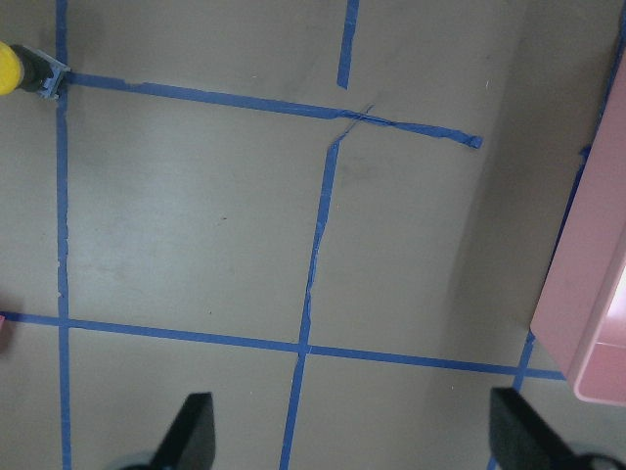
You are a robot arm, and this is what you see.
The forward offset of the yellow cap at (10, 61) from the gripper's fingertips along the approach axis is 17cm.
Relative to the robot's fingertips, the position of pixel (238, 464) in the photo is lower.
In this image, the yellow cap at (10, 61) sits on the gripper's left.
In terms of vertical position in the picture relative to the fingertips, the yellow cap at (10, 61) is further up.
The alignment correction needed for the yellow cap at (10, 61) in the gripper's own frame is 23cm left and 16cm up.
